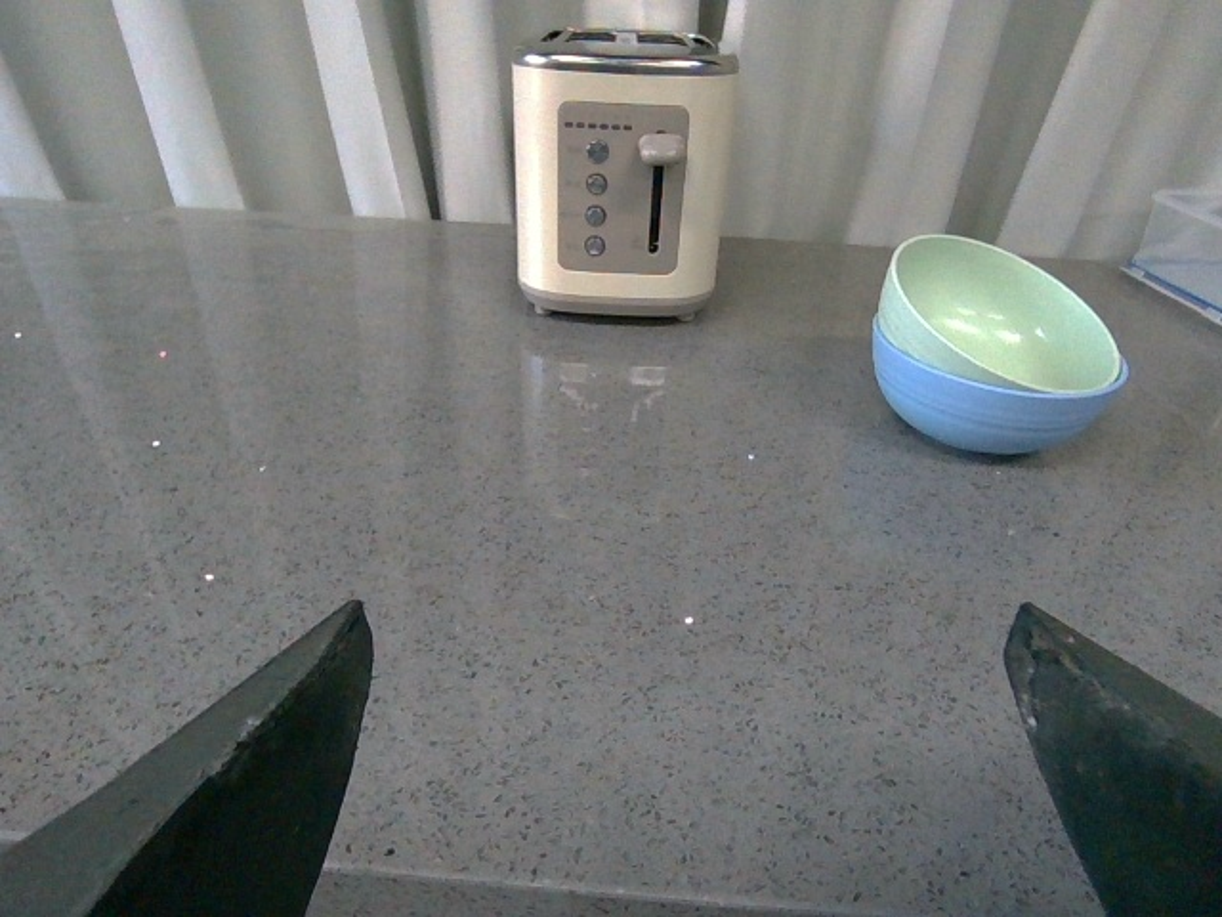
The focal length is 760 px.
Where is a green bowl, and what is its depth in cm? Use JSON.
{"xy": [974, 310], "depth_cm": 47.7}
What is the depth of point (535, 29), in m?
0.70
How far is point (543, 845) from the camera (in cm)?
22.8
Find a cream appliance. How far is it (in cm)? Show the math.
Location: (621, 109)
Opposite edges: (517, 168), (727, 175)
Size in pixels = sqrt((727 - 517)^2 + (175 - 168)^2) = 210 px
Real size: about 14.3 cm
Distance = focal length * real size / size in pixels = 760 * 14.3 / 210 = 51.8 cm
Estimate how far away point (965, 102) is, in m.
0.70
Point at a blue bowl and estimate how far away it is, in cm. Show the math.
Location: (969, 415)
Opposite edges: (878, 376), (1098, 414)
Size in pixels = sqrt((1098 - 878)^2 + (414 - 376)^2) = 223 px
Real size: about 11.3 cm
Distance = focal length * real size / size in pixels = 760 * 11.3 / 223 = 38.5 cm
